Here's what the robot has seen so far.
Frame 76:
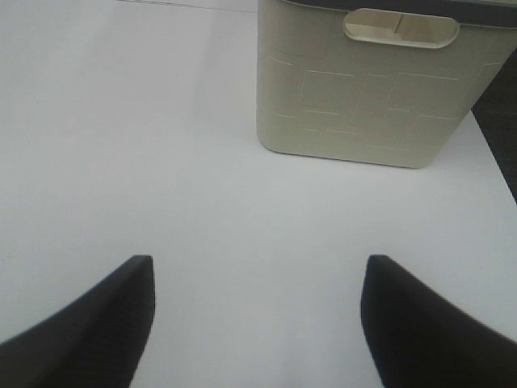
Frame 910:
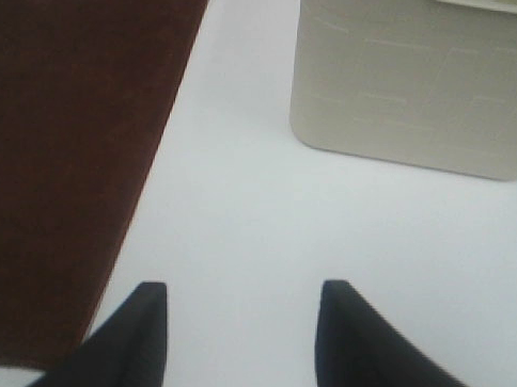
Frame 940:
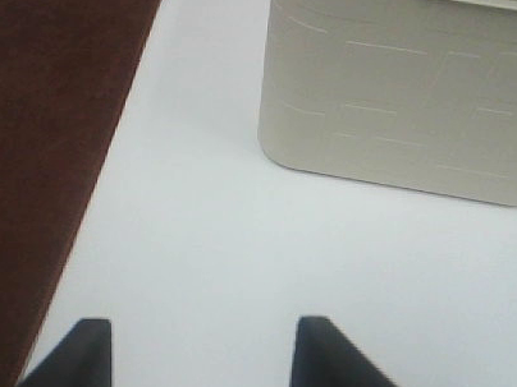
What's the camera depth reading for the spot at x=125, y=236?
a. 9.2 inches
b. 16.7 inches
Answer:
b. 16.7 inches
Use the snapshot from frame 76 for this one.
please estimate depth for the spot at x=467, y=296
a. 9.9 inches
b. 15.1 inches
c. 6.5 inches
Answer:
b. 15.1 inches
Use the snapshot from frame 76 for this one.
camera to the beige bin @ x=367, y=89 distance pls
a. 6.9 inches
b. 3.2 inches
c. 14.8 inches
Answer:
c. 14.8 inches
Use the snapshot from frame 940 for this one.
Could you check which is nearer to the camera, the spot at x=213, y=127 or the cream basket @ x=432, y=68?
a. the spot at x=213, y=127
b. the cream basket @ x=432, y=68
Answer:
b. the cream basket @ x=432, y=68
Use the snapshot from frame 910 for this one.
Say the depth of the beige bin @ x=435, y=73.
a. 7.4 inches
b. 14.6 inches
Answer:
b. 14.6 inches
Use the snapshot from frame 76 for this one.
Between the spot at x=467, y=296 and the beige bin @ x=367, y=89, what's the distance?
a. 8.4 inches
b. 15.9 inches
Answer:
a. 8.4 inches
